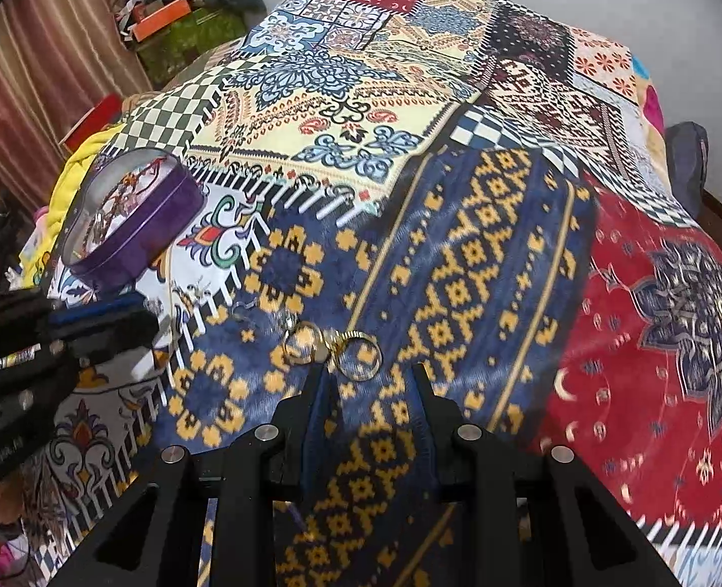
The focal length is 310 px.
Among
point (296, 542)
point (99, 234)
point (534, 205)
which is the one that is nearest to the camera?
point (296, 542)

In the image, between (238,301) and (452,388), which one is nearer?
(452,388)

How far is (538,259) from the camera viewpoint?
0.117 meters

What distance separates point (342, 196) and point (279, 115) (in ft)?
0.270

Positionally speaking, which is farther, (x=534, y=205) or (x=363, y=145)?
(x=363, y=145)

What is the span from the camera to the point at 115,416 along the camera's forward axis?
11.5 centimetres

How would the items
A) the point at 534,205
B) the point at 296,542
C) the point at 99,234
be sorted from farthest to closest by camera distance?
the point at 99,234
the point at 534,205
the point at 296,542

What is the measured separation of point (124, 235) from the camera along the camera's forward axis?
5.16 inches

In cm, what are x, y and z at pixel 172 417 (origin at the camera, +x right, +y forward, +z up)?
(-8.6, 11.5, -5.6)

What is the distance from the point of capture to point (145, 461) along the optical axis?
4.07 inches

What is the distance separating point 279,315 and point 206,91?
0.206 m

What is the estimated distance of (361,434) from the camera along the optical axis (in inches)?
4.43

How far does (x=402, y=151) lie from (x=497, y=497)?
150mm

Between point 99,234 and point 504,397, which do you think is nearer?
point 504,397

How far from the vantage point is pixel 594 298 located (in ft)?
0.356

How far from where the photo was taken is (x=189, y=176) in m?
0.155

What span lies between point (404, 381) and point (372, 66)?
10.65 inches

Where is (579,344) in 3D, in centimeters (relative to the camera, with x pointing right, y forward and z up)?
(9.2, 10.6, -2.1)

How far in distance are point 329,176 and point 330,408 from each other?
0.334 feet

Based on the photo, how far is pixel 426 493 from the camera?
3.87 inches

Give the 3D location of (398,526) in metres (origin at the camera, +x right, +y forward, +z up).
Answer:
(0.014, 0.093, -0.087)

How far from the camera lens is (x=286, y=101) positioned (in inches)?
6.69

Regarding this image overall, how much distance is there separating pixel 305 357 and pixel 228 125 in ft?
0.540
